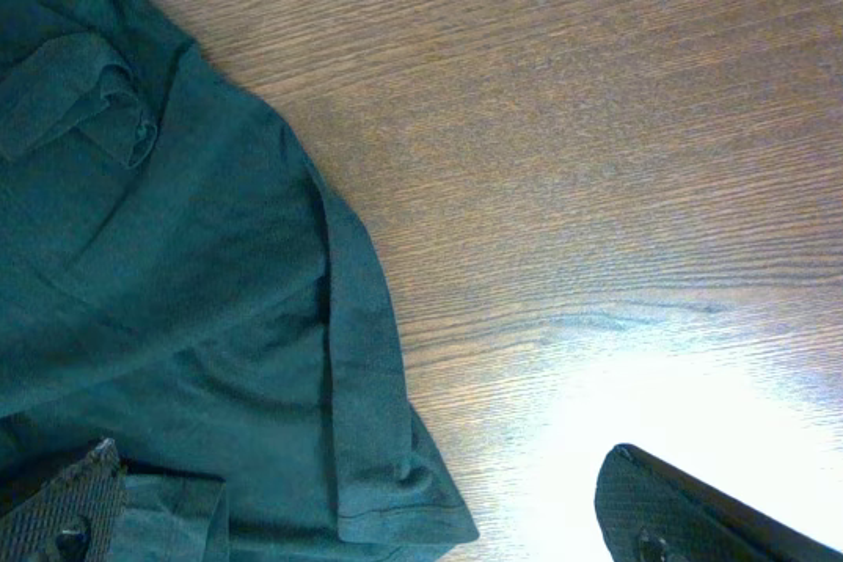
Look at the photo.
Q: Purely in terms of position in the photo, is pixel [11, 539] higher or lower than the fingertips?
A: Lower.
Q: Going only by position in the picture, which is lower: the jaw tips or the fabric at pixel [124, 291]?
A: The jaw tips.
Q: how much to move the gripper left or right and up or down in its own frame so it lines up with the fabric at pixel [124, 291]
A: 15.0 centimetres to the left, 6.8 centimetres down.
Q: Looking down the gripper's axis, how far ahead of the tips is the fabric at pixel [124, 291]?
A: Approximately 21.6 centimetres.
